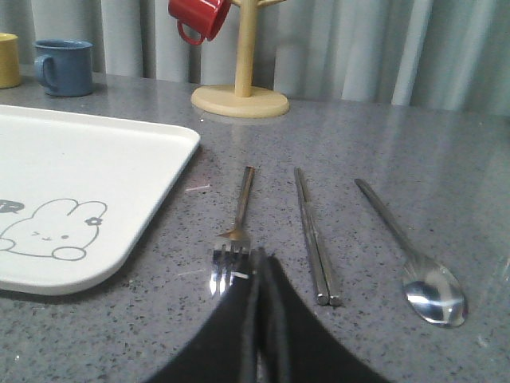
depth reading for the spoon located at (414, 255) ... 0.278m.
fingertip-to-fork located at (235, 231) distance ... 0.163m.
gap fingertips the chopsticks located at (315, 240) ... 0.172m.
the spoon located at (414, 255) side-to-side offset relative to the gripper ... Right by 0.110m.
